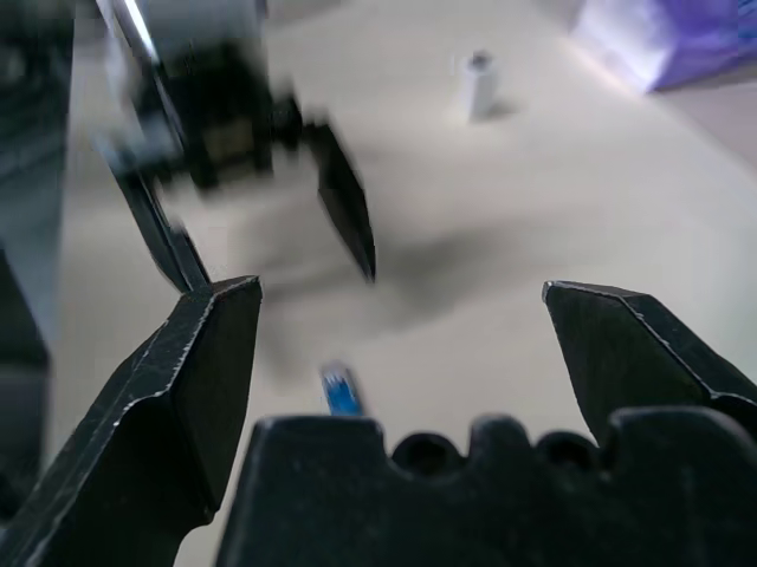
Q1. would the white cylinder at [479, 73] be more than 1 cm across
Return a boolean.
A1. true

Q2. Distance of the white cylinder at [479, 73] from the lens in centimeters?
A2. 31.0 cm

